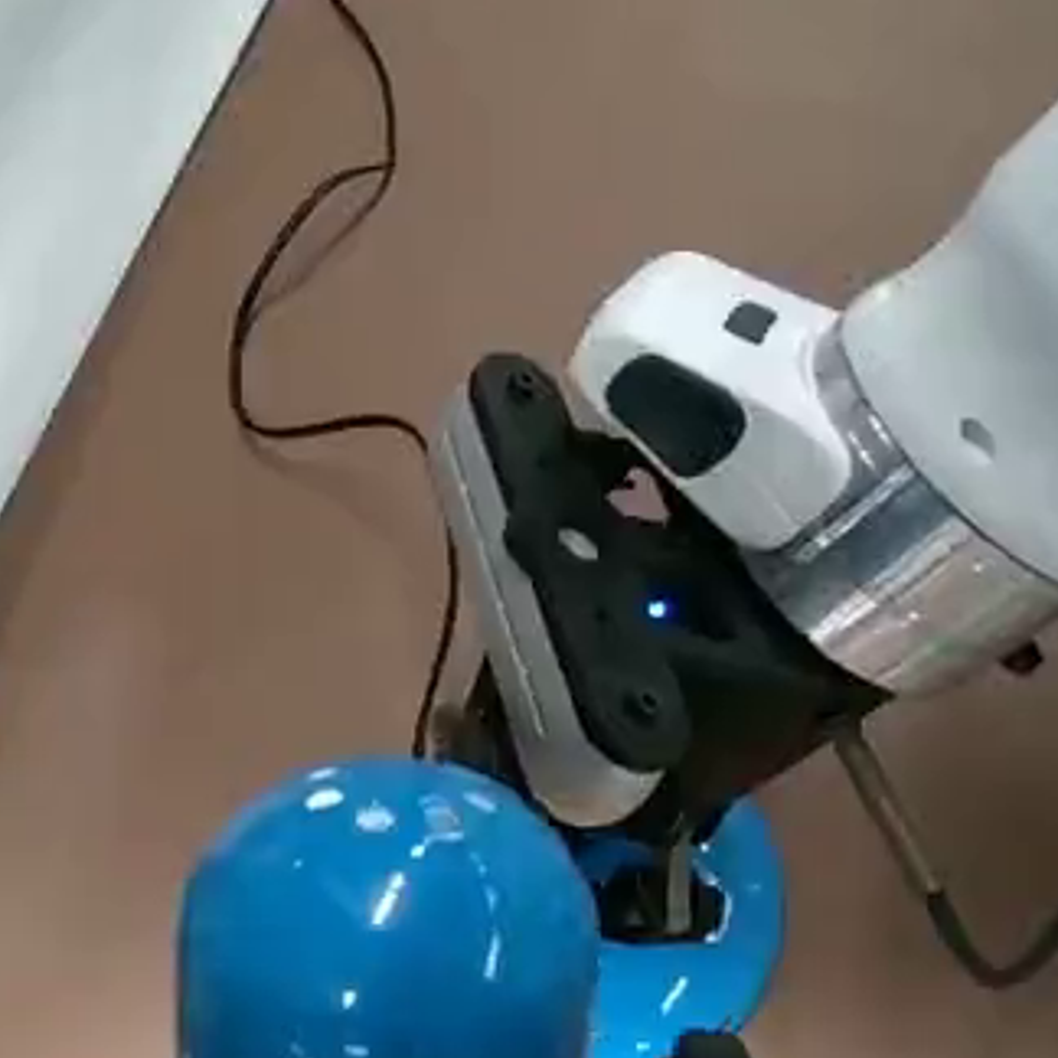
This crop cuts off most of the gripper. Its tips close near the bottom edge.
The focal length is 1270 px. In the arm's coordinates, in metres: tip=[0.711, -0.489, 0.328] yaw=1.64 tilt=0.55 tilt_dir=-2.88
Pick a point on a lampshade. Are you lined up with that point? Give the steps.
Lampshade: pixel (383, 1026)
Where the gripper would land: (304, 1045)
Error right in the image ≈ 0.012 m
Error up in the image ≈ 0.000 m
Image right, in the arm's axes = (cos(yaw), sin(yaw)) = (cos(1.64), sin(1.64)) = (-0.069, 0.998)
Image up, in the arm's axes = (-sin(yaw), cos(yaw)) = (-0.998, -0.069)
Move = error right × image right + error up × image up = 0.012 × (-0.069, 0.998) + 0.000 × (-0.998, -0.069) = (-0.001, 0.012) m
New position = tip + move = (0.711, -0.489) + (-0.001, 0.012) = (0.710, -0.477) m
Length of the move = √((-0.001)² + 0.012²) = 0.012 m
Lined up (within 0.02 m)? 0.012 < 0.02, so yes
